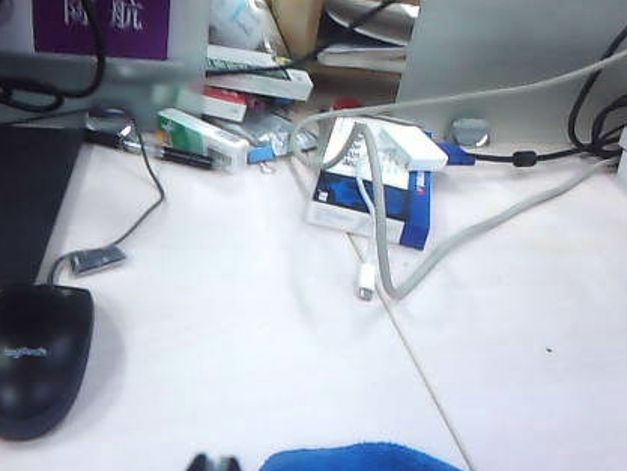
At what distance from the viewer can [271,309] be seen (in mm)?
461

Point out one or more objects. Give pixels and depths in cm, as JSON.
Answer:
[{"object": "black mouse", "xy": [30, 355], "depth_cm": 34.7}]

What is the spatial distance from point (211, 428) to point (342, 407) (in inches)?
3.03

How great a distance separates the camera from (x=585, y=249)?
0.594 metres

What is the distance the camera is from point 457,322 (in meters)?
0.484

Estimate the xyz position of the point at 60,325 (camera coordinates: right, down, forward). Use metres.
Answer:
(-0.138, 0.049, 0.371)

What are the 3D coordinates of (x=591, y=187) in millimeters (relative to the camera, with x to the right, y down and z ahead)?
(277, -49, 696)

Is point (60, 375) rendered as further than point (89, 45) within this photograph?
No

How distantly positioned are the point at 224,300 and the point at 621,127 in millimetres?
516

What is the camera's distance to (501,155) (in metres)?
0.726

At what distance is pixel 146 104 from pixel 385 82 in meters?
0.284

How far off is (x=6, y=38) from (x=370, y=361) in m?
0.398

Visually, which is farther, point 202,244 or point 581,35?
point 581,35

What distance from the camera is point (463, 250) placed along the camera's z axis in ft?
1.843

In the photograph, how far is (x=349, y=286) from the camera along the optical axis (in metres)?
0.497

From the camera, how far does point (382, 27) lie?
720 mm

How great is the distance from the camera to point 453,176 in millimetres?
668

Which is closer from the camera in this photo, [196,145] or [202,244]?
[202,244]
